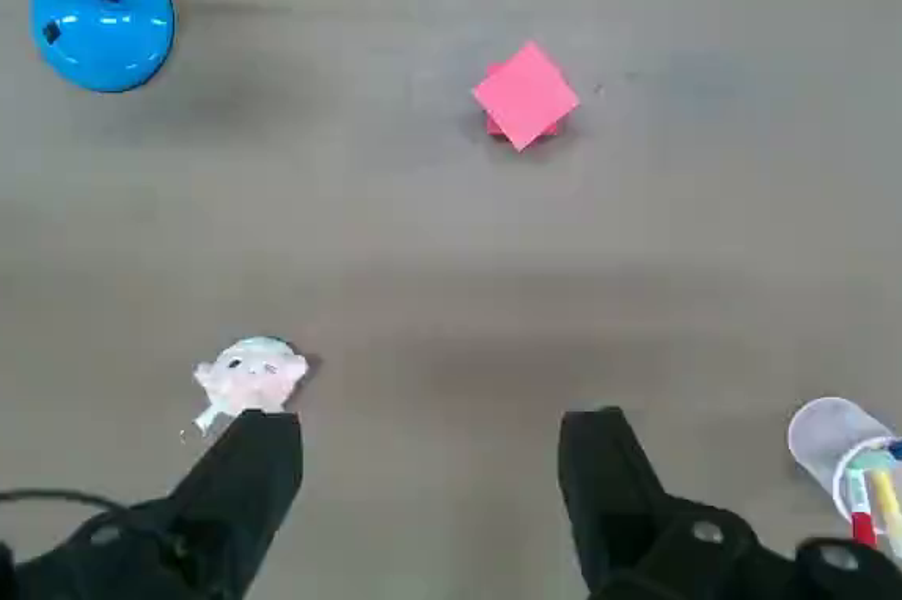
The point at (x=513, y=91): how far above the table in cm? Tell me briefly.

Its height is 12.2 cm.

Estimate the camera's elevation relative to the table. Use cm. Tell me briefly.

It's 60.1 cm up.

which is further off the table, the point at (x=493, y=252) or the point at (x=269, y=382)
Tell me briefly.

It's the point at (x=269, y=382).

